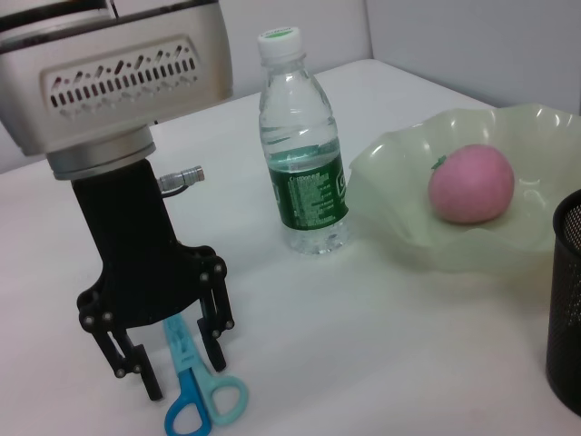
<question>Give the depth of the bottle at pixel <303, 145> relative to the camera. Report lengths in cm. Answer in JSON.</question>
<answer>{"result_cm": 40.6}</answer>
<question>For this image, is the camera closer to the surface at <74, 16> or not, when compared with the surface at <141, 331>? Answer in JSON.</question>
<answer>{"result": true}</answer>
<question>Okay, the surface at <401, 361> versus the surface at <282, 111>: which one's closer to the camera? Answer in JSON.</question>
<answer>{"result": "surface at <401, 361>"}</answer>
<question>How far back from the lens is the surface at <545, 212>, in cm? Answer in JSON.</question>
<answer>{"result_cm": 44.4}</answer>
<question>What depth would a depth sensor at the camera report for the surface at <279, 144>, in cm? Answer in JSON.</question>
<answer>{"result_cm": 40.8}</answer>
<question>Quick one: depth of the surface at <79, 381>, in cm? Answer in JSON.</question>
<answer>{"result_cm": 38.7}</answer>
